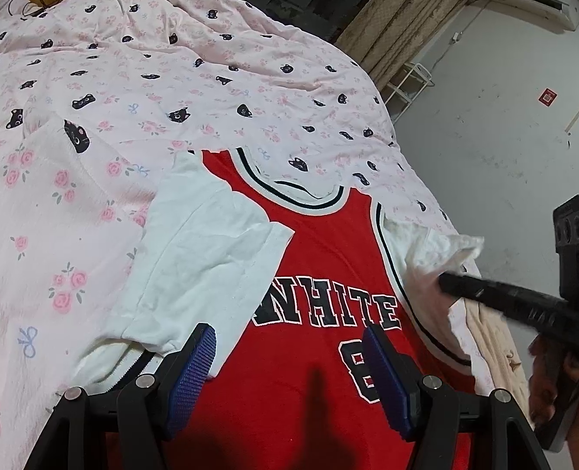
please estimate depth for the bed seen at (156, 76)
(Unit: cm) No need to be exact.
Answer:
Roughly 33 centimetres.
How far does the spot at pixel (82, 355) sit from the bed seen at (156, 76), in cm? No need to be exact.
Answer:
Roughly 42 centimetres.
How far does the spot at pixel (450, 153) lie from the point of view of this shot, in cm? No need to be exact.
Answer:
Roughly 142 centimetres.
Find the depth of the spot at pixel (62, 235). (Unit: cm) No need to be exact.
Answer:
Roughly 12 centimetres.
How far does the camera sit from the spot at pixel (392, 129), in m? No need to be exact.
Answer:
Roughly 0.81 metres.
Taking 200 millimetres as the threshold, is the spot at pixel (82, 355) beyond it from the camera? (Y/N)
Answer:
N.
